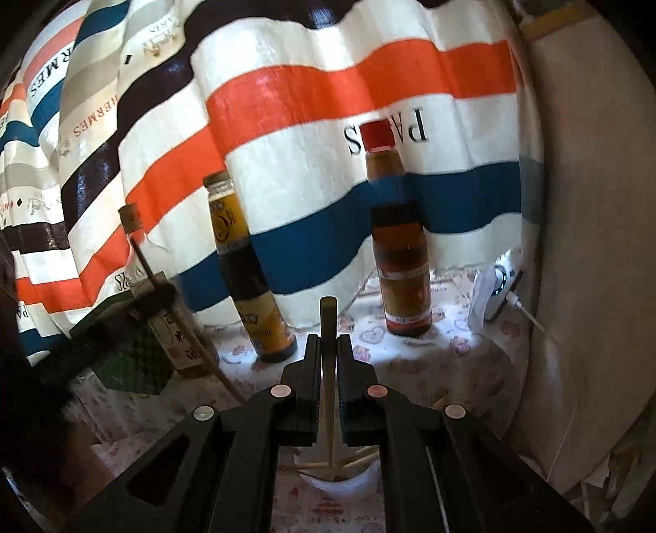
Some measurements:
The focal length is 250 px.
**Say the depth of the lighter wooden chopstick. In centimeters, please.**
11.2 cm.

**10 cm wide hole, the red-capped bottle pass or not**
Yes.

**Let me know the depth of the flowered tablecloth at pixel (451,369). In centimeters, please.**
27.1 cm.

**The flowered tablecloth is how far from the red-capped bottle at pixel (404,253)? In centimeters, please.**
15.6 cm.

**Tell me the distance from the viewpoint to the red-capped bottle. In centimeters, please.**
26.7 cm.

